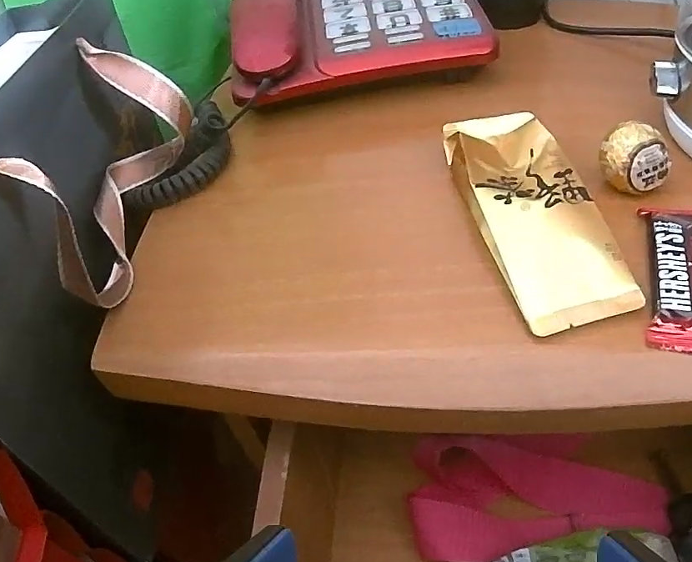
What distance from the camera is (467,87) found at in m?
0.44

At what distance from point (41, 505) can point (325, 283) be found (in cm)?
21.6

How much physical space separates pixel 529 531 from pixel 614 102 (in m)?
0.31

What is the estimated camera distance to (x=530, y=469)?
0.41 meters

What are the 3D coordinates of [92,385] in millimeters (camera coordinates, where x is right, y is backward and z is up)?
(-156, -360, -57)

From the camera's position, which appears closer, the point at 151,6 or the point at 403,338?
the point at 403,338

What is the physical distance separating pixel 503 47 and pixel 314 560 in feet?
1.36

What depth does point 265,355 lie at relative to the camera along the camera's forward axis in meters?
0.31

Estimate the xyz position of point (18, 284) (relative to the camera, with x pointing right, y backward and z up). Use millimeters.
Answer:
(-170, -295, 6)

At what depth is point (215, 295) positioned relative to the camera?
347 millimetres

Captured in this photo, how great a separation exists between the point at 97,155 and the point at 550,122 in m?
0.29

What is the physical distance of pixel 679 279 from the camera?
27.4 centimetres

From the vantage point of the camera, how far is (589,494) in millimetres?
399

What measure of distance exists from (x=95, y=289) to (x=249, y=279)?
0.09 metres

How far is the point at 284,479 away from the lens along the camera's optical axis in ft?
1.11

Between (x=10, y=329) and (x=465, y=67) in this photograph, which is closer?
(x=10, y=329)

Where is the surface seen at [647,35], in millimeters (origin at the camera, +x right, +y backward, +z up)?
(249, -478, 229)

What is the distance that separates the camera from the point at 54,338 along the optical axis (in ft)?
1.06

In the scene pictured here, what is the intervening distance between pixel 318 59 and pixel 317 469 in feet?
0.93

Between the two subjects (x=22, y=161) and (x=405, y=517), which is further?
(x=405, y=517)

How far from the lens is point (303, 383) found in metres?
0.30
